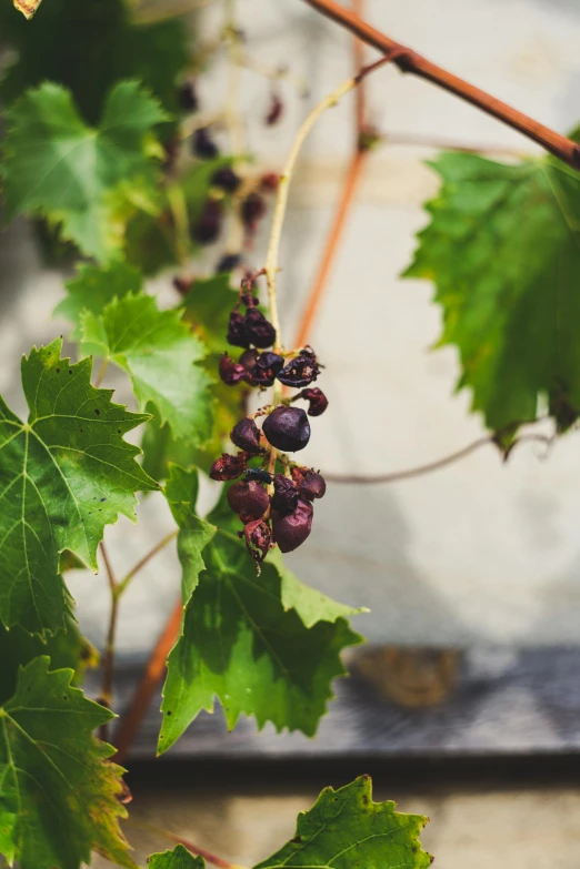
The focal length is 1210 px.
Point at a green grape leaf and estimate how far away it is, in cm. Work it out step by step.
Position in the image: (241, 636)
Opposite edges: (172, 470), (290, 729)
Apparent size = √((290 - 172)² + (729 - 470)²) = 285 px
Actual size ≈ 10.4 cm
Depth = focal length · actual size / apparent size = 1210 · 10.4 / 285 = 44.2 cm
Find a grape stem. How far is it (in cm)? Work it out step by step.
Position in the image: (285, 187)
Opposite edges: (275, 403), (395, 50)
Apparent size = √((395 - 275)² + (403 - 50)²) = 373 px
Actual size ≈ 12.4 cm
Depth = focal length · actual size / apparent size = 1210 · 12.4 / 373 = 40.2 cm
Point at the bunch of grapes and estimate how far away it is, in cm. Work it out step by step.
Position in the image: (279, 435)
Opposite edges: (250, 275), (281, 551)
Apparent size = √((281 - 250)² + (551 - 275)²) = 278 px
Actual size ≈ 8.3 cm
Depth = focal length · actual size / apparent size = 1210 · 8.3 / 278 = 36.1 cm
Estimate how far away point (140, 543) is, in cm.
58.1
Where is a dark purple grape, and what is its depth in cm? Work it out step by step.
Position in the image: (292, 526)
Opposite edges: (279, 546), (309, 503)
Apparent size = √((309 - 279)² + (546 - 503)²) = 52 px
Actual size ≈ 1.5 cm
Depth = focal length · actual size / apparent size = 1210 · 1.5 / 52 = 34.9 cm
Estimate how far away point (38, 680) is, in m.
0.416
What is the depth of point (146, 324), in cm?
44.0
